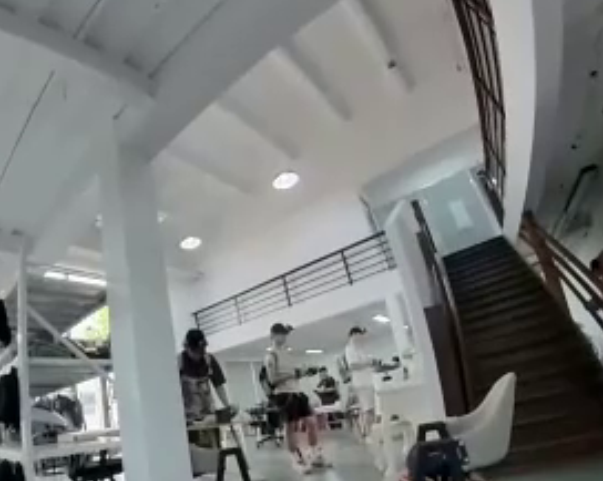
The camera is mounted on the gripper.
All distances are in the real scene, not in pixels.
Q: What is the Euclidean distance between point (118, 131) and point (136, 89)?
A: 0.34 metres
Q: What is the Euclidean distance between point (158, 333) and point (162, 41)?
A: 1.49 metres
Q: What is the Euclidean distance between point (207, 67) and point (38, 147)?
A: 1.21 metres
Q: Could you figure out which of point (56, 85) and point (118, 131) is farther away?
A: point (118, 131)
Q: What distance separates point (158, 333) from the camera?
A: 1.39 metres
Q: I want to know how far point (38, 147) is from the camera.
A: 1.73 metres
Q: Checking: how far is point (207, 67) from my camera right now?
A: 1.58 metres
